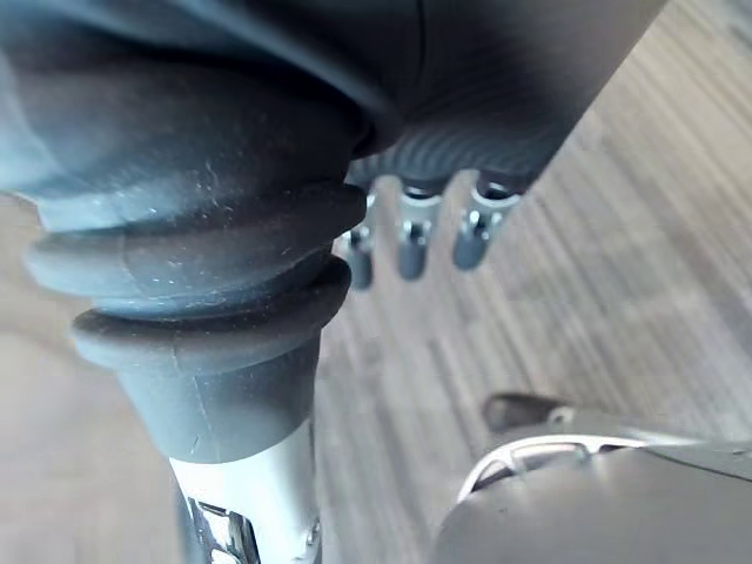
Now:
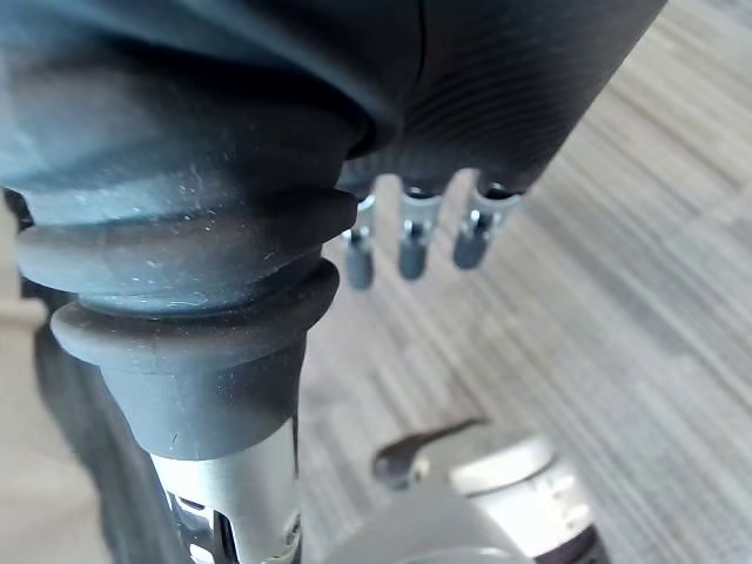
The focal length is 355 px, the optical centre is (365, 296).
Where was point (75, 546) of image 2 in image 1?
hidden
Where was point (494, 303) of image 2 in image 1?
[579, 298]
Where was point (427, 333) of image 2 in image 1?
[498, 312]
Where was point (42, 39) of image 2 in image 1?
on the gripper
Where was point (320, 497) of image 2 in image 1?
[360, 437]
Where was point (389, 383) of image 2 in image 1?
[448, 352]
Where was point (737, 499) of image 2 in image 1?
out of view
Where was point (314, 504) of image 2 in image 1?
[353, 442]
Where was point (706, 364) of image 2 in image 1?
out of view
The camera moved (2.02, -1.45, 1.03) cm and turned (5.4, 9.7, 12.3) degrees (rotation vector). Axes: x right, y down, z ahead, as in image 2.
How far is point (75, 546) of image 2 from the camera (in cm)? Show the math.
Same point in image 1: hidden, so can't triangulate
Estimated depth ≈ 38.8 cm
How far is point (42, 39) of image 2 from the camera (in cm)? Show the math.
Same point in image 1: it moves with the camera, so can't triangulate
Estimated depth ≈ 4.0 cm
